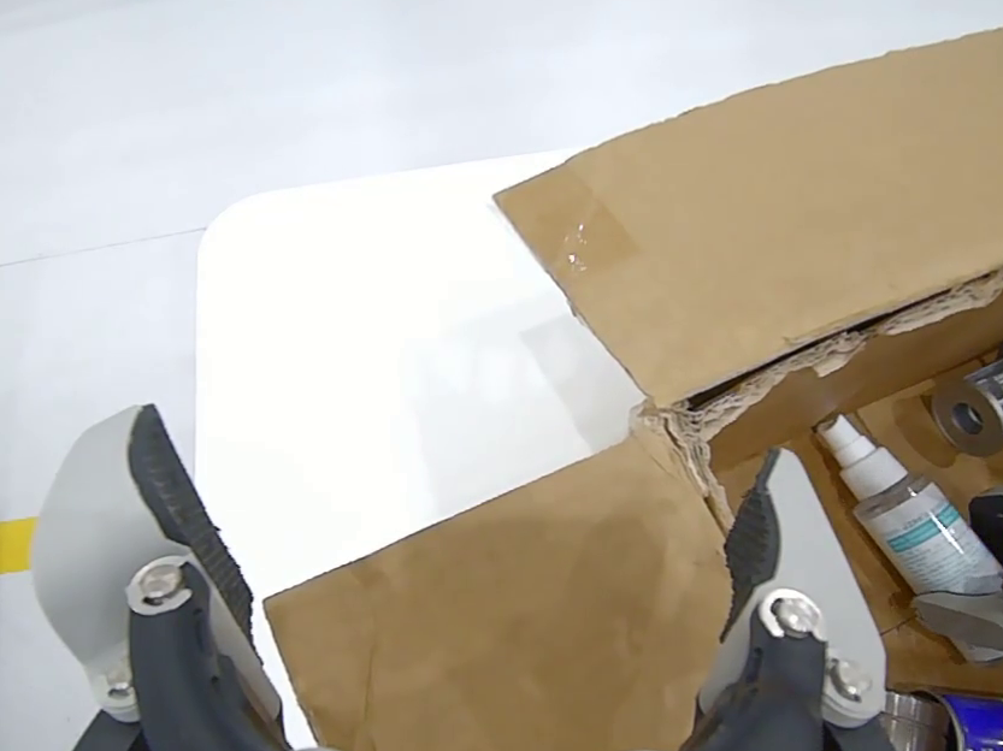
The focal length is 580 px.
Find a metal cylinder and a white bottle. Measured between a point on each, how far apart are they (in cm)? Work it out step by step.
Metal cylinder: pixel (1002, 386), depth ≈ 27.9 cm
White bottle: pixel (921, 532), depth ≈ 27.3 cm
Gap in the image plane ≈ 8.7 cm
Depth gap = 27.9 - 27.3 = 0.6 cm
Distance = sqrt(gap in the image plane^2 + depth gap^2) = sqrt(8.7^2 + 0.6^2) = 8.7 cm
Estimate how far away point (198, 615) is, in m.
0.083
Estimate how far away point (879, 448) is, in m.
0.290
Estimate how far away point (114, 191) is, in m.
1.298
